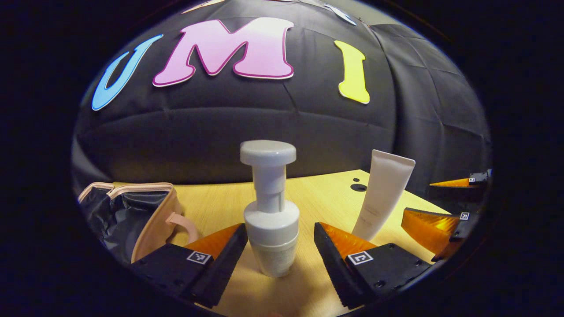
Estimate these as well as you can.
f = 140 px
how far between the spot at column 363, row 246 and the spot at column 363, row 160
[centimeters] 55.5 centimeters
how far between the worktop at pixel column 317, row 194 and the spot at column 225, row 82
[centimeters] 39.4 centimeters
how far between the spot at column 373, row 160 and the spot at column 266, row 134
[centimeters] 27.8 centimeters
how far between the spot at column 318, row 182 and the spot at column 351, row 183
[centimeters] 11.3 centimeters
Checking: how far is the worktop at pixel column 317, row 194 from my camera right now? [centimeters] 36.7 centimeters
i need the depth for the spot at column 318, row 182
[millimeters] 446 millimeters
